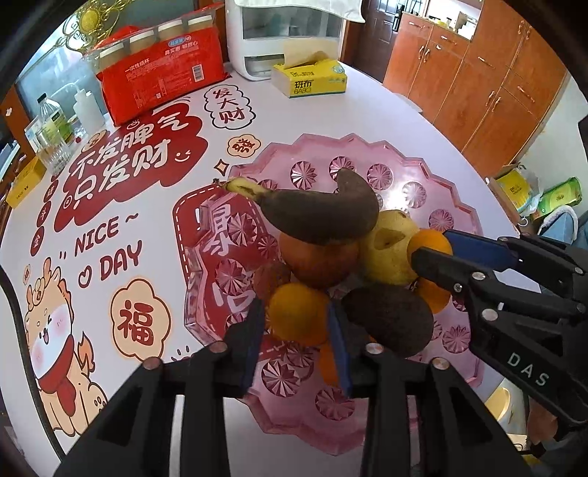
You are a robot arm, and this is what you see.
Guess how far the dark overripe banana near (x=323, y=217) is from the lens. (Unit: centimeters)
~12.8 cm

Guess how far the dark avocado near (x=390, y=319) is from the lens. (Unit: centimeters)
~14.6 cm

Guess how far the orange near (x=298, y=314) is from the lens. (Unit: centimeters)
~10.7 cm

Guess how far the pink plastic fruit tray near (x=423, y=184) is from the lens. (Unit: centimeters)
~20.8 cm

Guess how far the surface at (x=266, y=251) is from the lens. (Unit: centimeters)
~19.8 cm

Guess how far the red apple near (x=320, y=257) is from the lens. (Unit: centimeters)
~16.2 cm

